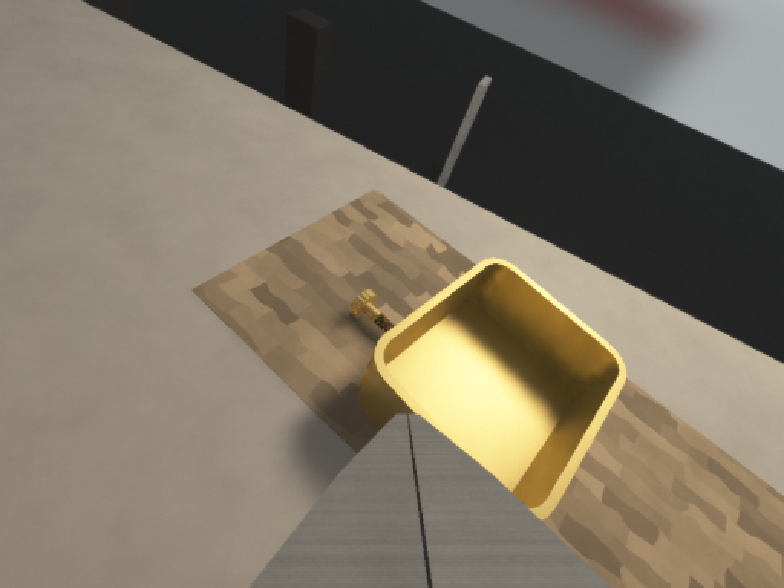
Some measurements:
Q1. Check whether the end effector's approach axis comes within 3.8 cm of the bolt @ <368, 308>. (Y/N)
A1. Y

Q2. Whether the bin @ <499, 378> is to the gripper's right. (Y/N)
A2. Y

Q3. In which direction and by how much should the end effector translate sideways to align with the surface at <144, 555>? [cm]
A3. 15.4 to the left

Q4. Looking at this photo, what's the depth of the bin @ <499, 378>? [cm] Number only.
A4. 35.4

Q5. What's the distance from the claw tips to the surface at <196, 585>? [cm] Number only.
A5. 18.8

